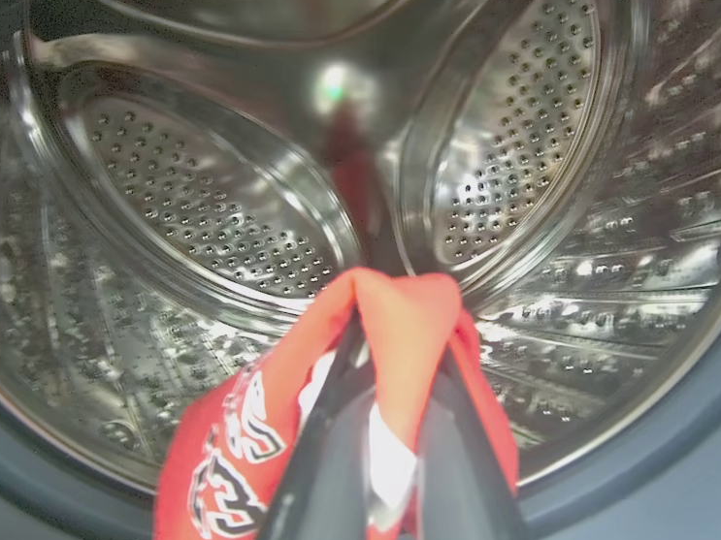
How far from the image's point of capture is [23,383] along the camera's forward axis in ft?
0.681

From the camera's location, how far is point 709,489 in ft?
0.604

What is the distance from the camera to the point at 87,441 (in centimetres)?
23.1

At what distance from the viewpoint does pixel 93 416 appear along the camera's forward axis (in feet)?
0.794

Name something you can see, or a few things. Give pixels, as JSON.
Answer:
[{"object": "drum", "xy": [220, 192]}]

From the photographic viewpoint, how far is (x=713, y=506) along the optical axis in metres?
0.179

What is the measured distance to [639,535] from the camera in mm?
200

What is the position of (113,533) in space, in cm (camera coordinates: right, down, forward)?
(-10.8, 11.5, 21.1)

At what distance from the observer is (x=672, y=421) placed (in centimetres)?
21.5

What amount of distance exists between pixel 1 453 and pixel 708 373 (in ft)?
0.968

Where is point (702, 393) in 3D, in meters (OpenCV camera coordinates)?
(0.158, 0.057, 0.205)

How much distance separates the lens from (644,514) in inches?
8.03
